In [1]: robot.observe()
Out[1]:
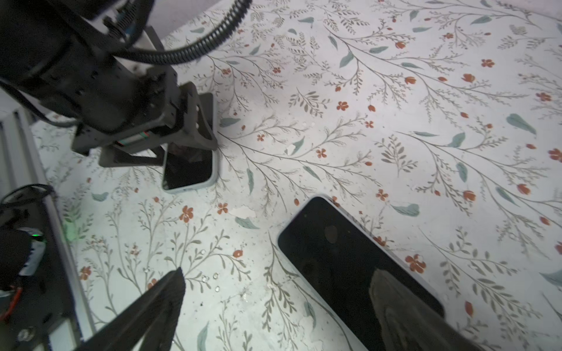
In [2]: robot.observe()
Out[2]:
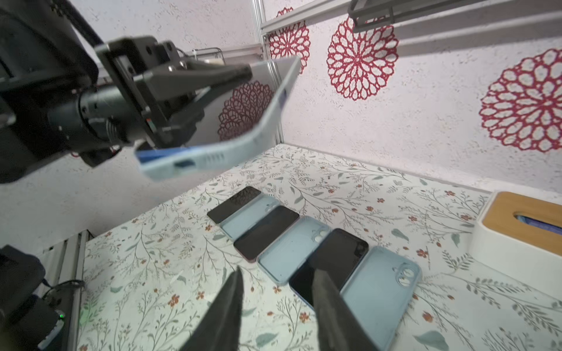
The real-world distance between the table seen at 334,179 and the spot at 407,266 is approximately 0.285 m.
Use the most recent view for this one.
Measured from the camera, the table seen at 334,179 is 0.568 m away.
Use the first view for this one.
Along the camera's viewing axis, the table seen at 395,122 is 0.259 m out.
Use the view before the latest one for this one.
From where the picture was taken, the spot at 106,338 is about 0.059 m away.
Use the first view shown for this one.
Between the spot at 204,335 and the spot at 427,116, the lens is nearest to the spot at 204,335.
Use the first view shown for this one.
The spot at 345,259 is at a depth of 0.193 m.
